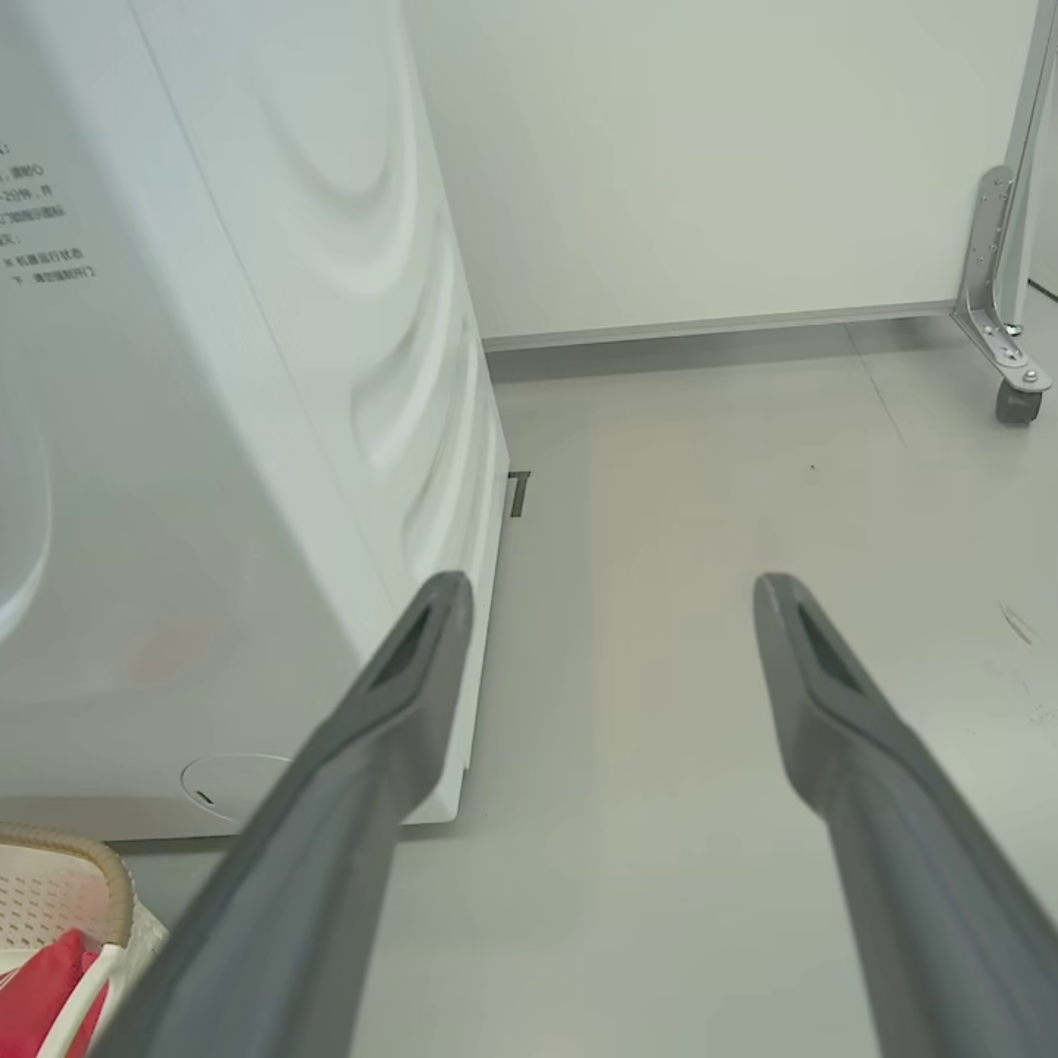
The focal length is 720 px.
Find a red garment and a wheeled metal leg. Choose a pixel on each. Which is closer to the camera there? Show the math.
Red garment: at (33, 1008), depth ≈ 35.4 cm
Wheeled metal leg: at (1026, 379), depth ≈ 75.7 cm
Compare the depths: 35.4 < 75.7
Answer: red garment
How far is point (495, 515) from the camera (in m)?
0.691
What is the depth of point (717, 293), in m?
0.850
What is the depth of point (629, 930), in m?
0.440
